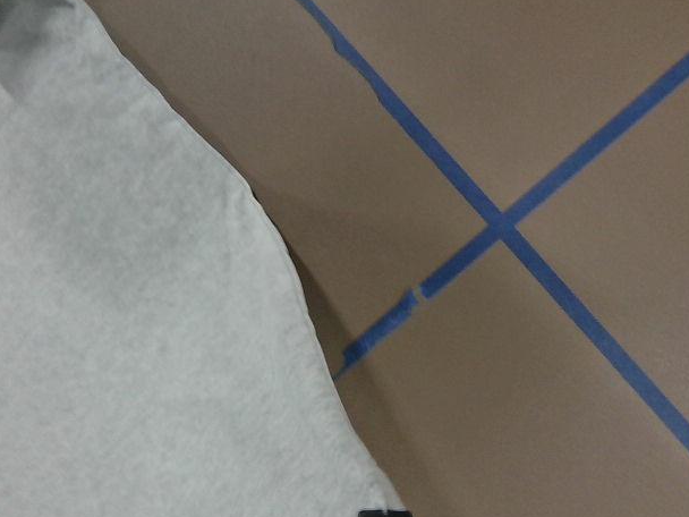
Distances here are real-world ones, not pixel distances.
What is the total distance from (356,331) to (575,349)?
0.123 meters

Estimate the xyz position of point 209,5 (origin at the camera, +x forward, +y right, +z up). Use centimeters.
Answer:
(32.9, -8.5, 16.0)

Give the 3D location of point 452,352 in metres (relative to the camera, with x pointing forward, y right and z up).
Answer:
(0.303, 0.062, -0.054)

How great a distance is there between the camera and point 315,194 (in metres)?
0.315

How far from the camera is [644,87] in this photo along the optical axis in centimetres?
28.6

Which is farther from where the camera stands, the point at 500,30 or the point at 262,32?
the point at 262,32

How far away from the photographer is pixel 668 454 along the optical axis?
28.3 centimetres

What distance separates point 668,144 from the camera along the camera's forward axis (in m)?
0.283

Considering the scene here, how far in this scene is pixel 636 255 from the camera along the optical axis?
0.285 meters

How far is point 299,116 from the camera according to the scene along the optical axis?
1.041 ft

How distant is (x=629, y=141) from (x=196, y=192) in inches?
9.52

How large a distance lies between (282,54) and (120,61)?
0.324ft

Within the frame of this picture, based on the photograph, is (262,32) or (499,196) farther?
(262,32)

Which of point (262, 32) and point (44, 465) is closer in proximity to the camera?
point (44, 465)

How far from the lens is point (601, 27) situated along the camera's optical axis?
0.957 ft

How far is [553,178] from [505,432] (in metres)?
0.146

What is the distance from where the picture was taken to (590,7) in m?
0.293

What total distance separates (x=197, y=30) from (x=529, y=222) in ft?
0.772

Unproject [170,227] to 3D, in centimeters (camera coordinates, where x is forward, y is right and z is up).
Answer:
(29.5, -9.8, 1.8)

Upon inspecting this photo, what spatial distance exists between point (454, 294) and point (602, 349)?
8.4cm

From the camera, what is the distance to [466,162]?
303 mm
